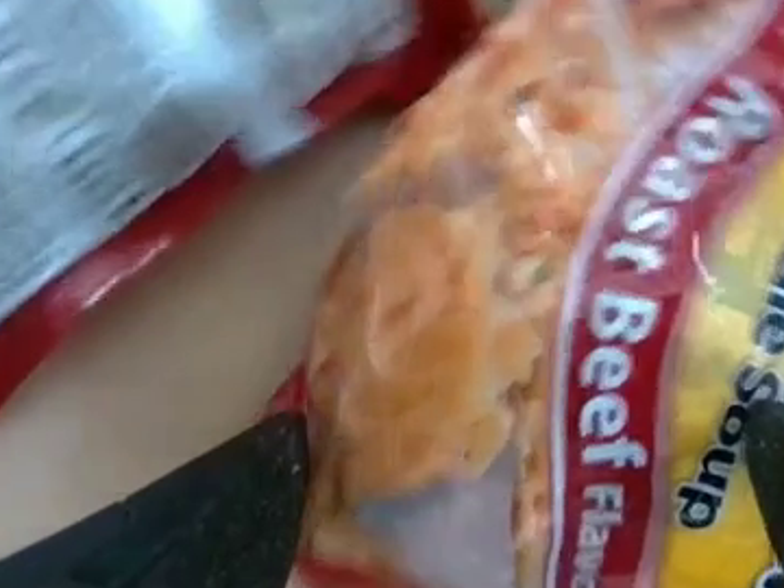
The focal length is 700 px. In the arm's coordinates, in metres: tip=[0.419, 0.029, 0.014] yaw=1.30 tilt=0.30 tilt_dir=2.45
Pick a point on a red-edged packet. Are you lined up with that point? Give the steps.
Red-edged packet: pixel (51, 133)
Spot straight below the gripper: (531, 448)
Gap right in the picture ≈ -0.064 m
Gap up in the picture ≈ 0.044 m
Picture right, in the arm's axes = (cos(yaw), sin(yaw)) = (cos(1.30), sin(1.30)) = (0.267, 0.964)
Picture up, in the arm's axes = (-sin(yaw), cos(yaw)) = (-0.964, 0.267)
Move = gap right × picture right + gap up × picture up = -0.064 × (0.267, 0.964) + 0.044 × (-0.964, 0.267) = (-0.060, -0.050) m
New position = tip + move = (0.419, 0.029) + (-0.060, -0.050) = (0.359, -0.021) m
Distance to move = √((-0.060)² + (-0.050)²) = 0.078 m
Lined up (within 0.02 m)? 0.078 ≥ 0.02, so no
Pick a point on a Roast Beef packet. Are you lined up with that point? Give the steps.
Roast Beef packet: pixel (639, 305)
Spot straight below the gripper: (531, 448)
Gap right in the picture ≈ 0.010 m
Gap up in the picture ≈ 0.023 m
Picture right, in the arm's axes = (cos(yaw), sin(yaw)) = (cos(1.30), sin(1.30)) = (0.267, 0.964)
Picture up, in the arm's axes = (-sin(yaw), cos(yaw)) = (-0.964, 0.267)
Move = gap right × picture right + gap up × picture up = 0.010 × (0.267, 0.964) + 0.023 × (-0.964, 0.267) = (-0.020, 0.016) m
New position = tip + move = (0.419, 0.029) + (-0.020, 0.016) = (0.399, 0.045) m
Distance to move = √((-0.020)² + 0.016²) = 0.026 m
Lined up (within 0.02 m)? 0.026 ≥ 0.02, so no
